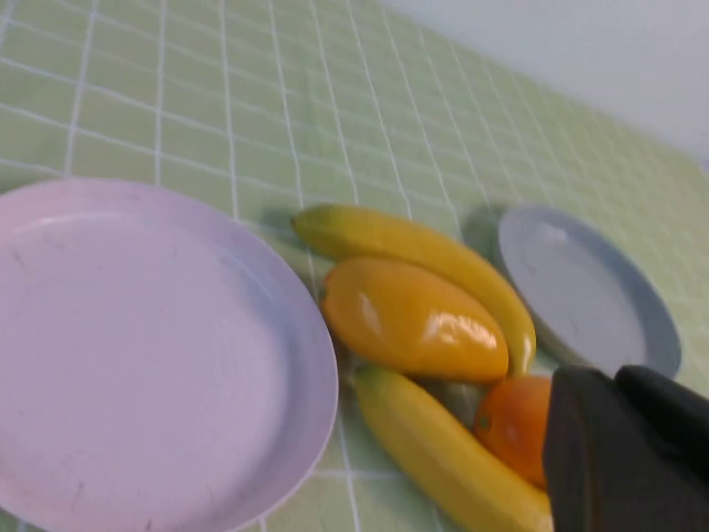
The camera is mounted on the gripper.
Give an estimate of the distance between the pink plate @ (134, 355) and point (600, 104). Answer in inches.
around 30.7 inches
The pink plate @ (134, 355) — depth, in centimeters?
around 30.7 centimeters
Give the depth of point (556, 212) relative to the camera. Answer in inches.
around 24.2 inches
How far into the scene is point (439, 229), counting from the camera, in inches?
around 20.3 inches
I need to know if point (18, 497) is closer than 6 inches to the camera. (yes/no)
no
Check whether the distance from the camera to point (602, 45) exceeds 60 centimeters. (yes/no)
yes
